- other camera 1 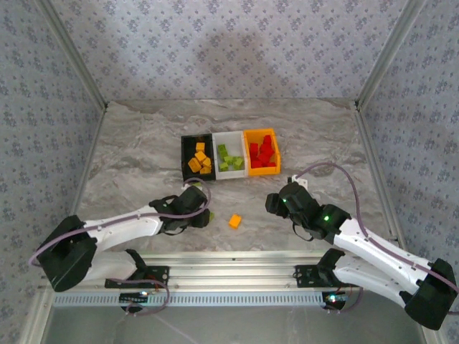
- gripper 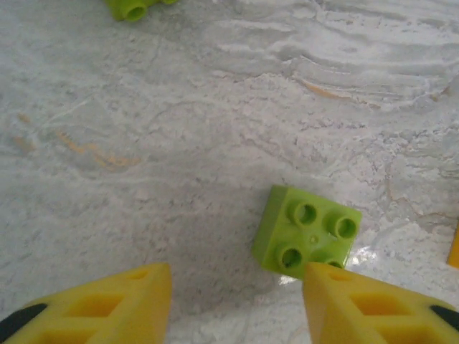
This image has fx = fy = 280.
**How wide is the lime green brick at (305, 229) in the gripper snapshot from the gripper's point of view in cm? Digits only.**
3.6

